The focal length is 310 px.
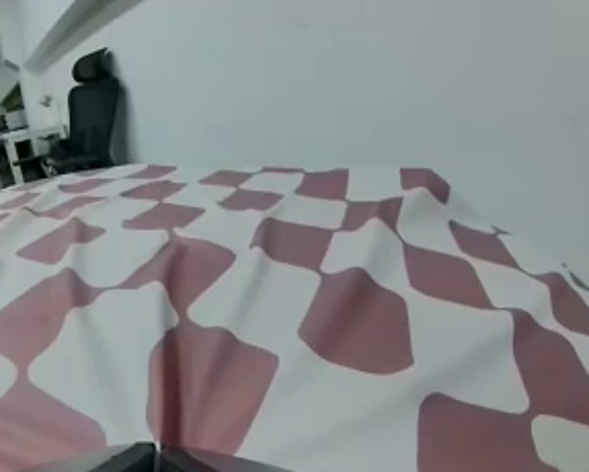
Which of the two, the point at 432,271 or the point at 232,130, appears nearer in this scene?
the point at 432,271

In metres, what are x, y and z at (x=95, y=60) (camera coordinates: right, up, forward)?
(-1.002, 1.055, 1.427)

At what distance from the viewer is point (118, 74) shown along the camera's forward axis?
1455 millimetres

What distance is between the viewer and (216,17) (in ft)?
3.178

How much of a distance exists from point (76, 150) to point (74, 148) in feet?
0.055

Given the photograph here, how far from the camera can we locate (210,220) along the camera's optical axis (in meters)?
0.280

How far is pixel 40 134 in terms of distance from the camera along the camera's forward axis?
2189mm

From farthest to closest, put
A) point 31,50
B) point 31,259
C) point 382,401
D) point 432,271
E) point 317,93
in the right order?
1. point 31,50
2. point 317,93
3. point 432,271
4. point 31,259
5. point 382,401

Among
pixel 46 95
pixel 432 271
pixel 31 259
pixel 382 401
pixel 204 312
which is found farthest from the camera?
pixel 46 95

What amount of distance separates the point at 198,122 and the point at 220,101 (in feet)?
0.520

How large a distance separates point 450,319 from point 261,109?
0.933 metres

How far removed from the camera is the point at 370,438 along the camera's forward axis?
0.104 m

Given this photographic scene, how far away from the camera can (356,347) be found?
0.153 meters

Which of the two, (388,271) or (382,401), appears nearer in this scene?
(382,401)

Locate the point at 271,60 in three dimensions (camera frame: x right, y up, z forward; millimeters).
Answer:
(-36, 518, 911)

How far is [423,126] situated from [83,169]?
143.7 centimetres

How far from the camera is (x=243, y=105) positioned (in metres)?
1.025

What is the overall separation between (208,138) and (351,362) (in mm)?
1176

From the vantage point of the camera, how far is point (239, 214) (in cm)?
30.0

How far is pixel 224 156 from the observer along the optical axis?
45.27 inches

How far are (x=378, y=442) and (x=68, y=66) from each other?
2.802m

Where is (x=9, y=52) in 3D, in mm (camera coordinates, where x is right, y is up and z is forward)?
(-2828, 2290, 2296)

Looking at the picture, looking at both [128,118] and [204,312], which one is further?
[128,118]
